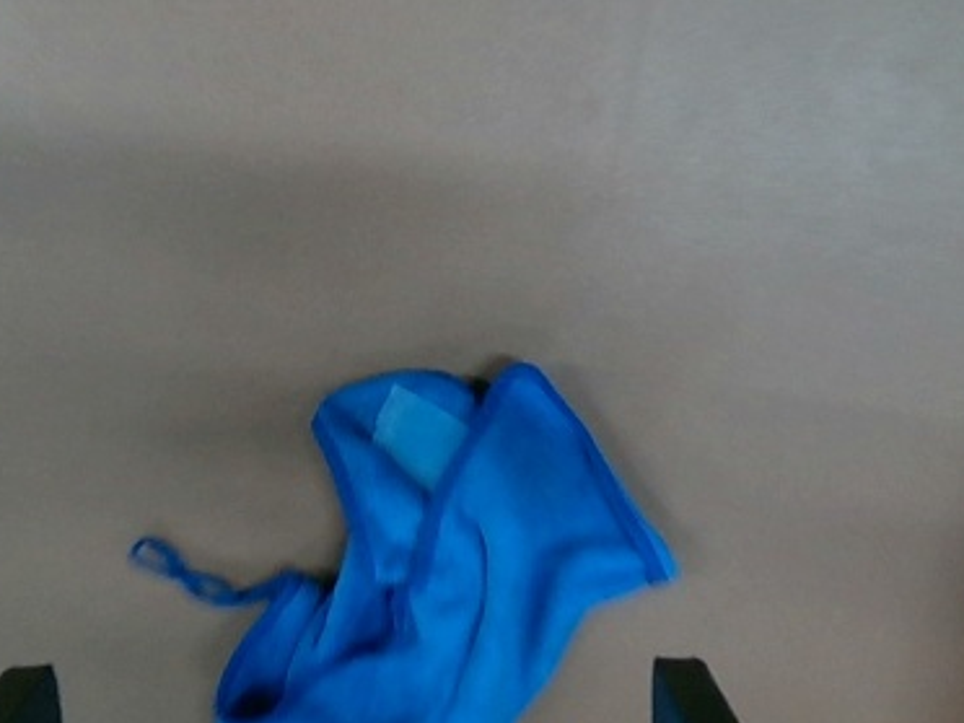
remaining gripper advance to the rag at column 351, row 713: 17.4 cm.
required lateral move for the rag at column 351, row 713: Left.
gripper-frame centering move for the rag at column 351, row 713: Left by 1.3 cm and down by 10.0 cm.
